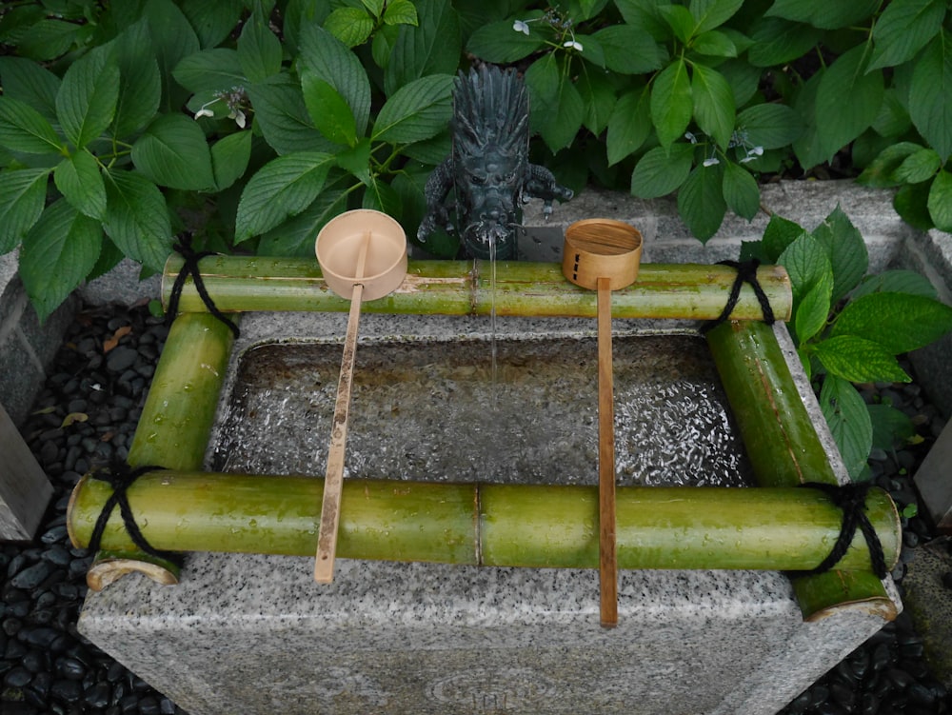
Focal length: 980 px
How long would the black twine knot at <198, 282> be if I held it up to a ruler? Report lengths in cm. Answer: 11.9cm.
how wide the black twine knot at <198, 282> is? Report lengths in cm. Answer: 6.8cm.
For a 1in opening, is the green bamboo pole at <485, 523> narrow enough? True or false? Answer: False.
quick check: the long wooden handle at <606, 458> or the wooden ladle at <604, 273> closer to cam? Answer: The long wooden handle.
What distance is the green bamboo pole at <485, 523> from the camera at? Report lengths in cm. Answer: 86.8cm.
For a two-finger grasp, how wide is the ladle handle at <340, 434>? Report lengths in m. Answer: 0.012m.
